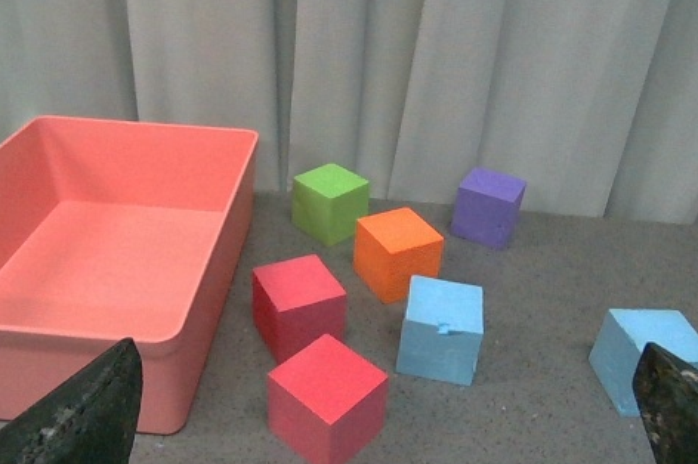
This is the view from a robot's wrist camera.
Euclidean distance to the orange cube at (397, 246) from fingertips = 435 mm
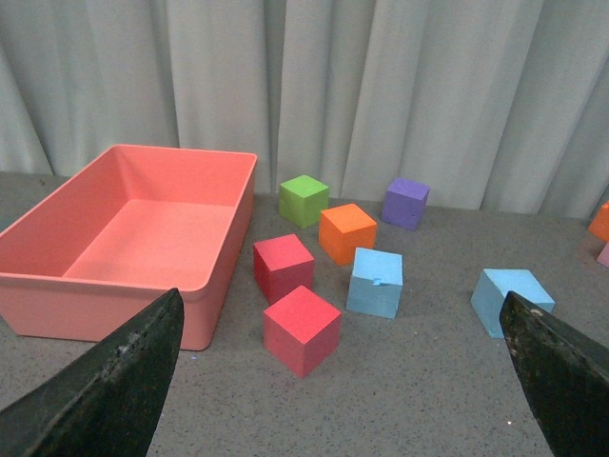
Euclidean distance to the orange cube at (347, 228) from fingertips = 433 mm
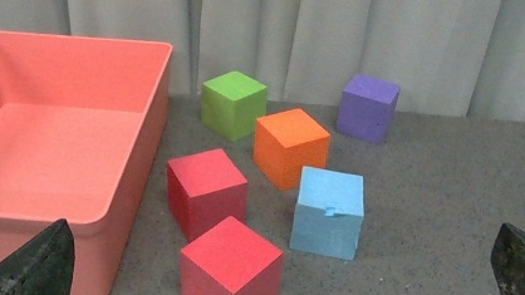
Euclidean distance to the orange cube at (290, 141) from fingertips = 434 mm
